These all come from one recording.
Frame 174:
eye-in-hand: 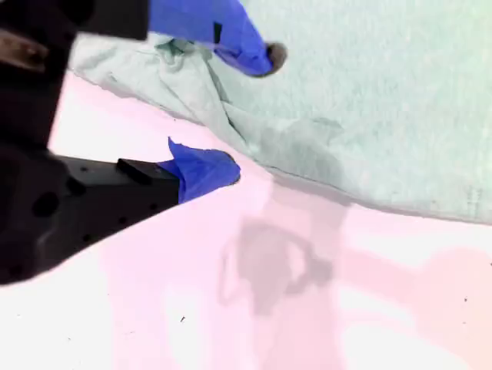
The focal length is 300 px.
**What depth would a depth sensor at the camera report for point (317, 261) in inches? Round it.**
It's 5 inches away.

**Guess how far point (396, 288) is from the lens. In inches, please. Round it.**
It's 5 inches away.

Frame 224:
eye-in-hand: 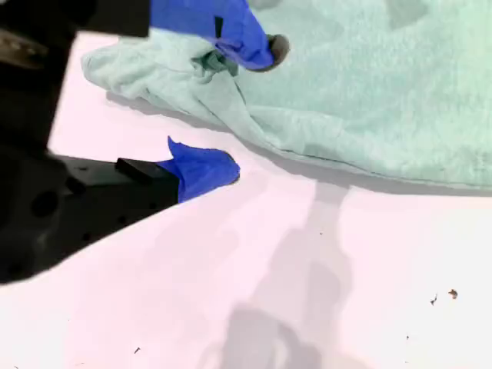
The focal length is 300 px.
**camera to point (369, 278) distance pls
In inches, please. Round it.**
It's about 5 inches away.

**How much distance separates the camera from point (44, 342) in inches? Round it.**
It's roughly 9 inches from the lens.

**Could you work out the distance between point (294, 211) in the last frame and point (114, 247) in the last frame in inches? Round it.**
That's roughly 6 inches.

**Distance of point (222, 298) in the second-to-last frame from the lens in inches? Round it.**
The camera is 7 inches from point (222, 298) in the second-to-last frame.

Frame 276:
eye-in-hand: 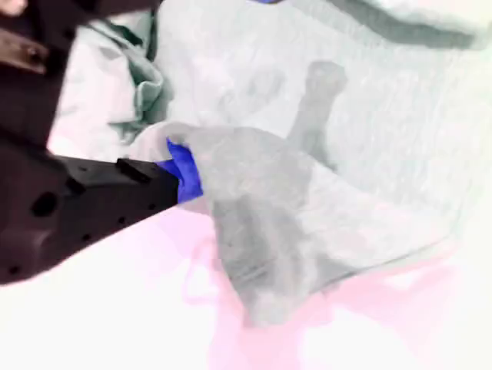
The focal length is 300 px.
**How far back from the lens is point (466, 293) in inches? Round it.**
4 inches from the camera.

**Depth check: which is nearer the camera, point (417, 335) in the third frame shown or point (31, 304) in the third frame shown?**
Should be point (417, 335) in the third frame shown.

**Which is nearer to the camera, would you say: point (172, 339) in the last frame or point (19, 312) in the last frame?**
I'd say point (172, 339) in the last frame.

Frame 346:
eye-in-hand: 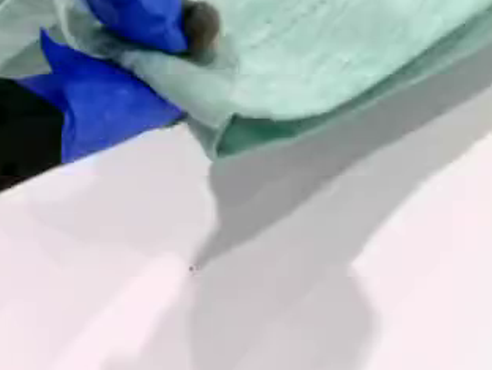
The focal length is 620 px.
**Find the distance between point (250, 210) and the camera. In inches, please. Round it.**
It's roughly 6 inches from the lens.

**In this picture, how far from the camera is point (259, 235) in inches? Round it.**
Approximately 6 inches.

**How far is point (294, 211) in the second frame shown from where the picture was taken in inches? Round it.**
Close to 6 inches.

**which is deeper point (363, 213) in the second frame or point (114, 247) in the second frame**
point (114, 247) in the second frame

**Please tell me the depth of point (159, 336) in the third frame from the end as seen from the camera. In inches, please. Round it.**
Somewhere near 7 inches.

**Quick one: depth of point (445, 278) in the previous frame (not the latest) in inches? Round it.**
4 inches or so.

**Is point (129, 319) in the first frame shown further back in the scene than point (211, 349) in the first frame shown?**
Yep

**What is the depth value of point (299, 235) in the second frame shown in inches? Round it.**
About 6 inches from the camera.

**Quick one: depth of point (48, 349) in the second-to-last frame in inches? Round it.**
The depth is 11 inches.

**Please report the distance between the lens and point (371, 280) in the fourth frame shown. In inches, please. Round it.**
Looks like 5 inches.

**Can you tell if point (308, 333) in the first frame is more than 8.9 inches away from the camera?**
Nope

